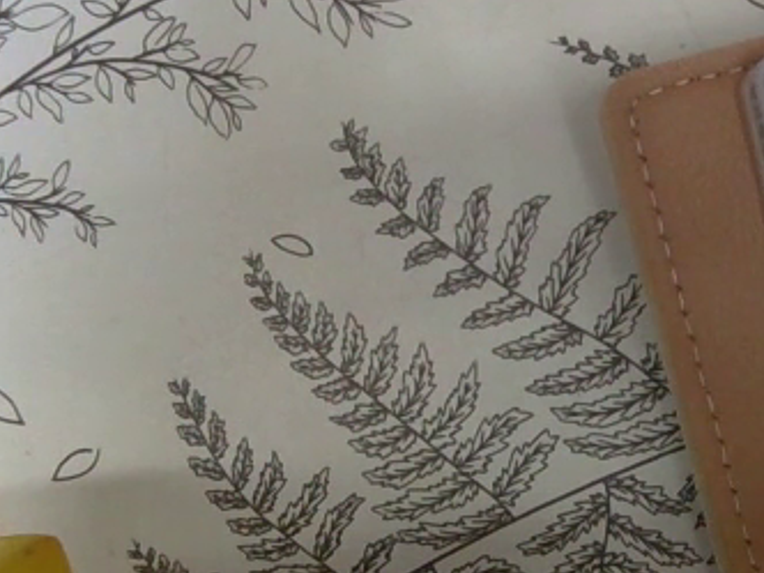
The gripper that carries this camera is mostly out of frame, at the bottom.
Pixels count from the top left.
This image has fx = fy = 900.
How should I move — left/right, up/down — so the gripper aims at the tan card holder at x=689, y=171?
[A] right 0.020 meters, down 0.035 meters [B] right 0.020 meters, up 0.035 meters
[B]
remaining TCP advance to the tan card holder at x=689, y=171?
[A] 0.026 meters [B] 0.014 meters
[A]
